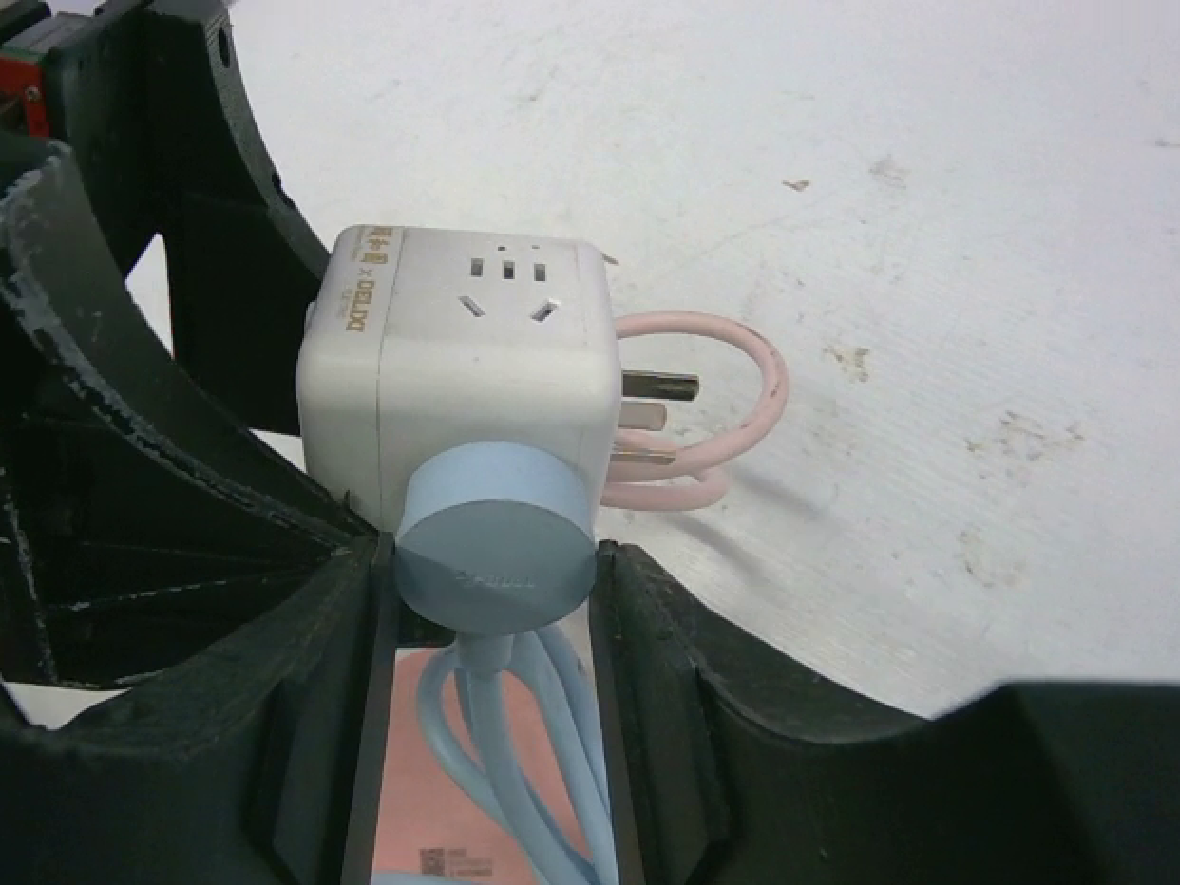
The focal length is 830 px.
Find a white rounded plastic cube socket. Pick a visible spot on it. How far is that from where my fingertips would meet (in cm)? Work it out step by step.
Where the fingertips would meet: at (494, 556), depth ≈ 14.9 cm
White rounded plastic cube socket: at (458, 352), depth ≈ 14.2 cm
Forward = object depth − fingertip depth = 14.2 − 14.9 = -0.7 cm
Right of the fingertips ≈ -0.6 cm
Down from the fingertips ≈ -3.6 cm
Distance = √(forward² + right² + down²) = √((-0.7)² + (-0.6)² + (-3.6)²) = 3.7 cm
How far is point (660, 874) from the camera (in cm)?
8.1
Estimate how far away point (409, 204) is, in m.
0.45
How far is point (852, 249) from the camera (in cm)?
35.7
